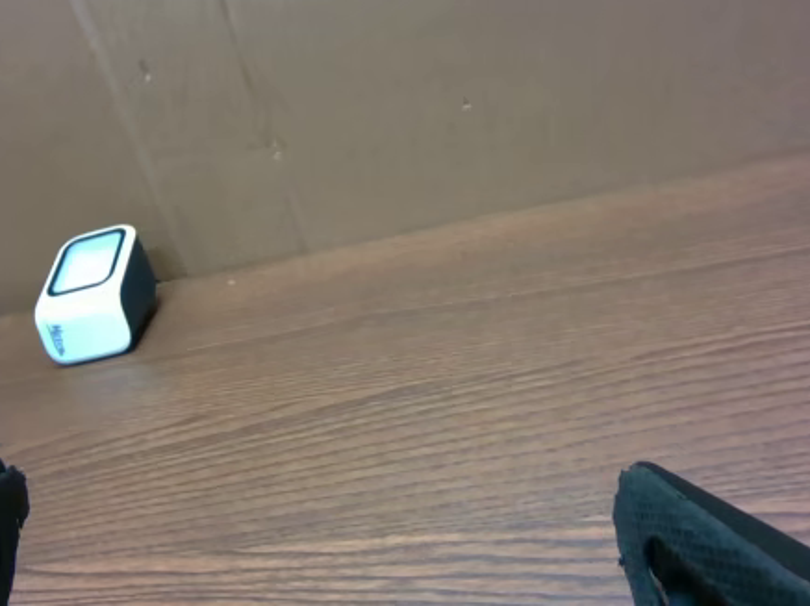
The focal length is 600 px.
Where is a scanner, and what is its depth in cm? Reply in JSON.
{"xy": [97, 297], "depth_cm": 55.0}
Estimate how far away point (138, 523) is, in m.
0.362
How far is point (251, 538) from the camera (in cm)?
32.8
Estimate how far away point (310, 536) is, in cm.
31.8
